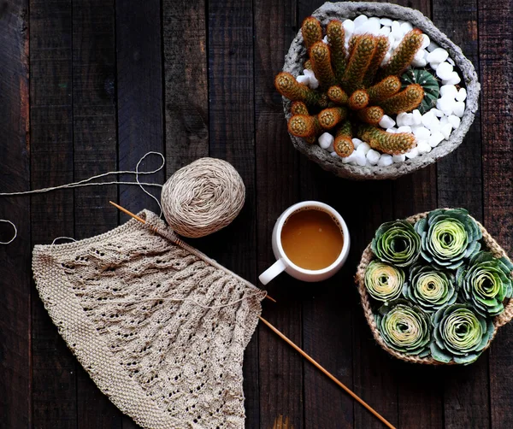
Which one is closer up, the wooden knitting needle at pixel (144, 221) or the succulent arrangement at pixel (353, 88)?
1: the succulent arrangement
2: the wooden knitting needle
1
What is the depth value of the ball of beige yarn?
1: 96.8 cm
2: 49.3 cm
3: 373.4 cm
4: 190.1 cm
1
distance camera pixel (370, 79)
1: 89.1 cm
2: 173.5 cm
1
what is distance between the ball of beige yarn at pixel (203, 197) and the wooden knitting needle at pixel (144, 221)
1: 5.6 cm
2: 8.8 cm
2
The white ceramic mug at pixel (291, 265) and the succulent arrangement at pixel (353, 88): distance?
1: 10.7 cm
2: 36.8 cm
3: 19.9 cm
3
